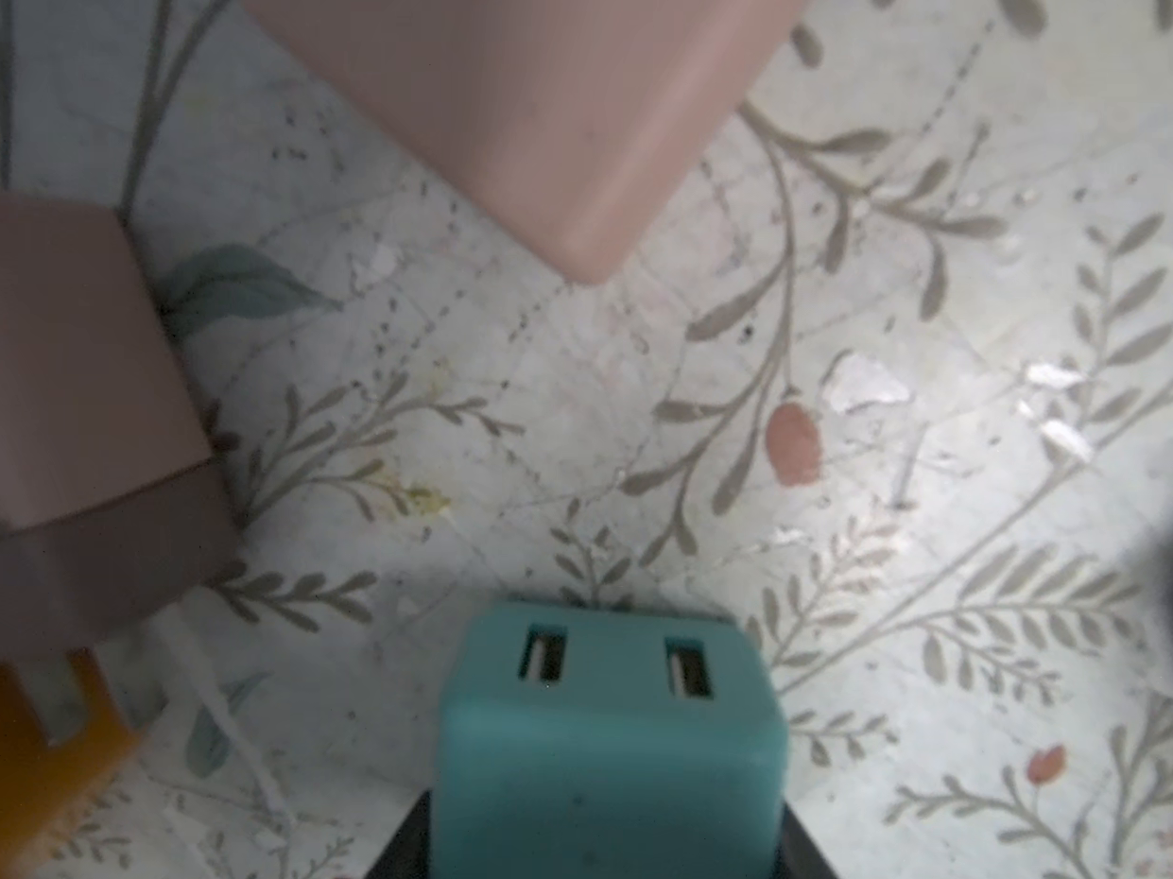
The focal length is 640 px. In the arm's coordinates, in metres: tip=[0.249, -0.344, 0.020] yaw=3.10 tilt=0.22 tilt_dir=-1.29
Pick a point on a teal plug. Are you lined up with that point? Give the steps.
Teal plug: at (603, 725)
Spot straight below the gripper: (592, 816)
Gap right in the image ≈ 0.002 m
Gap up in the image ≈ 0.027 m
Image right, in the arm's axes = (cos(yaw), sin(yaw)) = (cos(3.10), sin(3.10)) = (-0.999, 0.042)
Image up, in the arm's axes = (-sin(yaw), cos(yaw)) = (-0.042, -0.999)
Move = gap right · image right + gap up · image up = 0.002 · (-0.999, 0.042) + 0.027 · (-0.042, -0.999) = (-0.003, -0.027) m
Target = tip + move = (0.249, -0.344) + (-0.003, -0.027) = (0.246, -0.371) m
Length of the move = √((-0.003)² + (-0.027)²) = 0.027 m
Lined up (within 0.02 m)? 0.027 ≥ 0.02, so no
